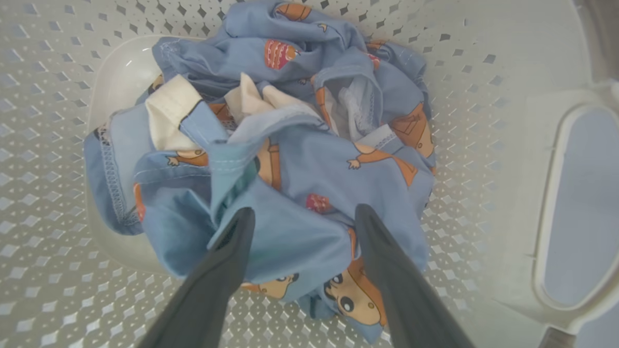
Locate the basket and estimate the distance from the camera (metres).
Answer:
(498, 66), 0.112 metres

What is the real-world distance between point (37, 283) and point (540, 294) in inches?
9.55

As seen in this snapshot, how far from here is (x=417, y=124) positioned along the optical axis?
0.166 meters

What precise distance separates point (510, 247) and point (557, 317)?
2.9 centimetres

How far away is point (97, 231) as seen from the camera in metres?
0.161

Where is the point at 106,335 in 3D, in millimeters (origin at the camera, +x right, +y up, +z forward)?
(-109, -87, 136)

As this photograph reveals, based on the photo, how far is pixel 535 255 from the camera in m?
0.102

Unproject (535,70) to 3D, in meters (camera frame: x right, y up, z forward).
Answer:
(0.092, 0.042, 0.100)

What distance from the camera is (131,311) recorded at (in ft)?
0.500

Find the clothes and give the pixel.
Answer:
[302,184]

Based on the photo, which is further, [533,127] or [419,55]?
[419,55]

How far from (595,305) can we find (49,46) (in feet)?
0.890

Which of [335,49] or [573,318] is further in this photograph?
[335,49]

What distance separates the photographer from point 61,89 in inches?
5.53

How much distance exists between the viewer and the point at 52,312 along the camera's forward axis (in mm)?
133

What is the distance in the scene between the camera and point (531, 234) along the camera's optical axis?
106mm

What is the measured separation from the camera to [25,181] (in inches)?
5.03

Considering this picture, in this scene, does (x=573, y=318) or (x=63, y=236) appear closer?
(x=573, y=318)

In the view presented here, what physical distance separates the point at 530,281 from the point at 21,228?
0.816 feet
